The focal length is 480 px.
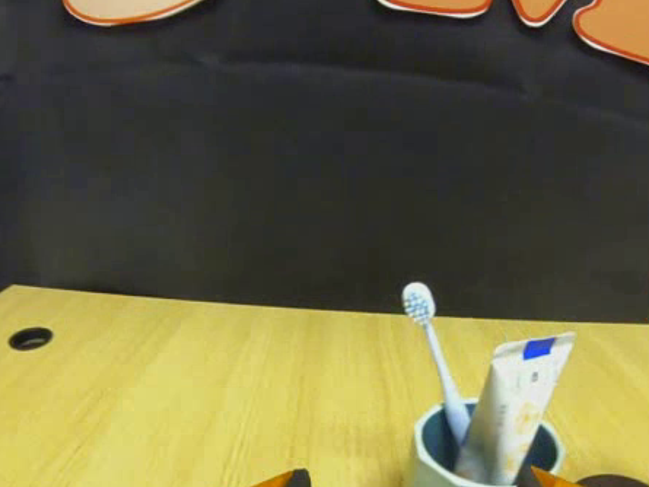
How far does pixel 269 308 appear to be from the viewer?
605 mm

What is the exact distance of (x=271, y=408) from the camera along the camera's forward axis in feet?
1.304

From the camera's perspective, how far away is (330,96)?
0.492 m

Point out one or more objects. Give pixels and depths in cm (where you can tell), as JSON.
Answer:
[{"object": "wooden desktop", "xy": [137, 443], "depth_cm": 33.3}, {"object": "white toothbrush", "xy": [436, 359]}, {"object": "toothpaste tube", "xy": [521, 408], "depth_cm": 16.9}]

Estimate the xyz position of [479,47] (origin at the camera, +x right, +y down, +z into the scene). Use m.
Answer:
(0.158, -0.251, 0.454)

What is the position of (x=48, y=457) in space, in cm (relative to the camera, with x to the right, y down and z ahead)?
(-23.9, 18.4, 29.9)

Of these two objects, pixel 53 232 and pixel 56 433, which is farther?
pixel 53 232

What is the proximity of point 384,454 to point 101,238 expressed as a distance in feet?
1.547

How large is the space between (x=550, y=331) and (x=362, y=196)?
32.1 centimetres

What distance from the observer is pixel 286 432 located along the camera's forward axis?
363mm

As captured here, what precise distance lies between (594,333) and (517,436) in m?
0.471

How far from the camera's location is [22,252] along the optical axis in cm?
60.2

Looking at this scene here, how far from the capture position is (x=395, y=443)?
350mm

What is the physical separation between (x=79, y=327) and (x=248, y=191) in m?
0.285

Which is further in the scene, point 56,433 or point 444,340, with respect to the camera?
point 444,340

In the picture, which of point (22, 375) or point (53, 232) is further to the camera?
point (53, 232)

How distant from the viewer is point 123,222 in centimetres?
57.0

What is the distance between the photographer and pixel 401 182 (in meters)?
0.525
